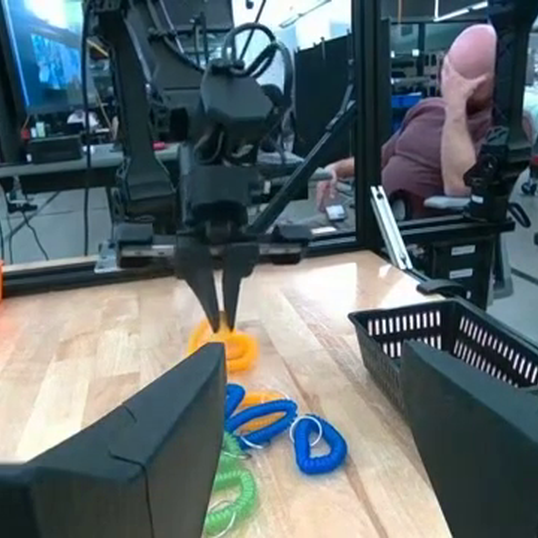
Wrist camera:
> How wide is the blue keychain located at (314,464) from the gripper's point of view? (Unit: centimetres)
approx. 3.5 centimetres
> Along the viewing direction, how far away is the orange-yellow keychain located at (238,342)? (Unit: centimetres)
approx. 48.4 centimetres
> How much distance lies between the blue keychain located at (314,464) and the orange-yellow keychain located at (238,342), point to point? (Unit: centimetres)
approx. 17.6 centimetres
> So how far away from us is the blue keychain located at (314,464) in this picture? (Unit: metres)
approx. 0.331 metres
